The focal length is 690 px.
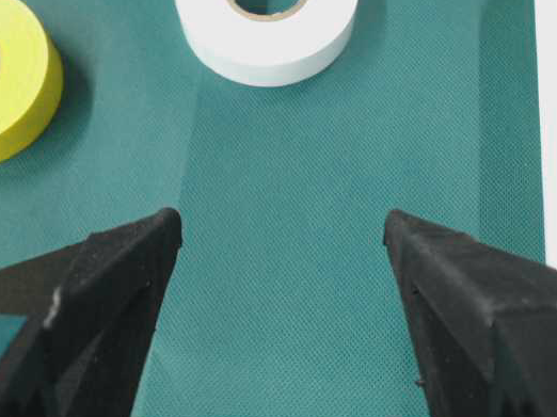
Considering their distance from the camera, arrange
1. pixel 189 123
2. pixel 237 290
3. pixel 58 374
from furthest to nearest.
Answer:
pixel 189 123
pixel 237 290
pixel 58 374

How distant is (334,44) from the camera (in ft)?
0.919

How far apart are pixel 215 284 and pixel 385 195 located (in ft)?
0.248

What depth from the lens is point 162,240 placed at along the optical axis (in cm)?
14.0

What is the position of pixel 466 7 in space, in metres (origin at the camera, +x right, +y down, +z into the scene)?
(0.082, -0.088, 0.300)

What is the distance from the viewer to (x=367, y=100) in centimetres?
28.8

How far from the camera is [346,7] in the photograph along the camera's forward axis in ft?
0.917

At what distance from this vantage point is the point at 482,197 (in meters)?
0.273

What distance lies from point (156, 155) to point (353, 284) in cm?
9.5

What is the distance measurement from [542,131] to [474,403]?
0.485 feet

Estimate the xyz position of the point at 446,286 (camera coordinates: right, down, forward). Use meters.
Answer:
(0.027, 0.012, 0.111)

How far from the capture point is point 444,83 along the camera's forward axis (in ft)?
0.947

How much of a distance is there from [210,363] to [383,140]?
11.2cm

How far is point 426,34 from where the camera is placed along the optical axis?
0.296 meters

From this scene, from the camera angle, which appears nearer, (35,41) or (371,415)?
(371,415)

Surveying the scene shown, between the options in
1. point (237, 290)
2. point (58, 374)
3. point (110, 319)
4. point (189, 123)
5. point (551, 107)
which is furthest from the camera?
point (189, 123)

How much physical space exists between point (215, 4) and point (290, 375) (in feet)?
0.490

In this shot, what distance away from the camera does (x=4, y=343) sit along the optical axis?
8.2 cm

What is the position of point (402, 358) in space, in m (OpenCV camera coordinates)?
(0.046, 0.055, 0.255)

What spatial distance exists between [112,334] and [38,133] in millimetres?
180

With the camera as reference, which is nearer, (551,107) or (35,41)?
(551,107)

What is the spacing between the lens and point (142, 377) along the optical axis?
0.838ft

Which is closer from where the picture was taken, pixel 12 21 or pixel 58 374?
pixel 58 374
